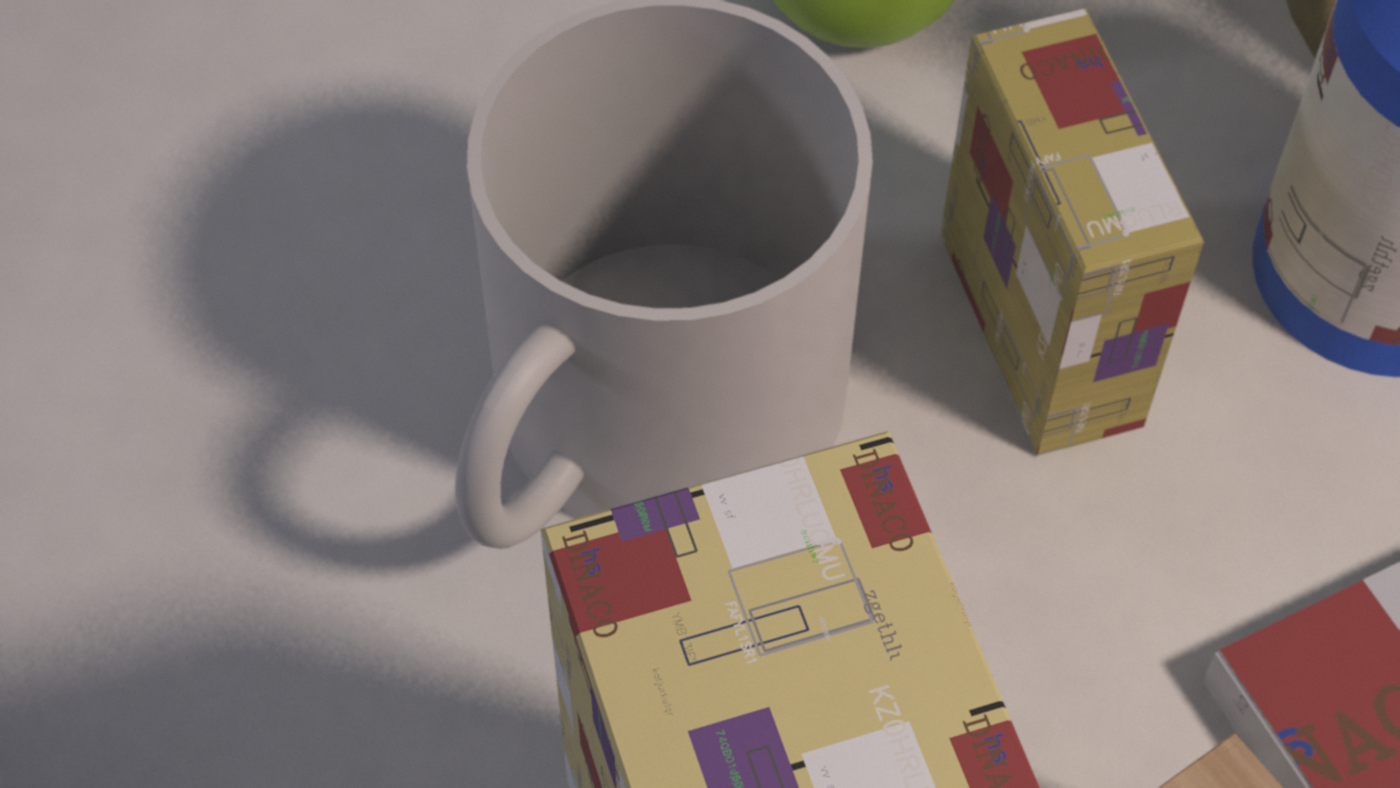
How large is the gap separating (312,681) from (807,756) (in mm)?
220

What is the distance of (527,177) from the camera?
0.581 metres

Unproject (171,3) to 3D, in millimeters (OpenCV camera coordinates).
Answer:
(-150, -111, 684)

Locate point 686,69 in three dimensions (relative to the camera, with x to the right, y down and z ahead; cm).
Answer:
(-0.3, -7.7, 57.4)

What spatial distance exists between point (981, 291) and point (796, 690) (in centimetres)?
24.6

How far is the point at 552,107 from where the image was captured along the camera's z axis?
1.868 feet

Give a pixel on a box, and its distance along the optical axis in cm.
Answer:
[1065, 230], 54.3 cm

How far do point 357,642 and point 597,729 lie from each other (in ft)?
0.619

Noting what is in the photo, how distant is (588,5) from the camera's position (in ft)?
2.245

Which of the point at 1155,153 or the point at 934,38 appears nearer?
the point at 1155,153

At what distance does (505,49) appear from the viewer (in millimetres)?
676

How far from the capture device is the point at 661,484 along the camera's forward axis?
1.872ft

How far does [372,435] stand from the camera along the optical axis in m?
0.611

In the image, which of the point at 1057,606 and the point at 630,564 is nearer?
the point at 630,564

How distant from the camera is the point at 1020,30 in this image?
572 millimetres

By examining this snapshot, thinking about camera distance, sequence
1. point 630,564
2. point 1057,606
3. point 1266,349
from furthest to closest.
point 1266,349 > point 1057,606 > point 630,564

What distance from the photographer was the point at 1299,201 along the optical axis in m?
0.596

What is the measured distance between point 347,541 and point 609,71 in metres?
0.133
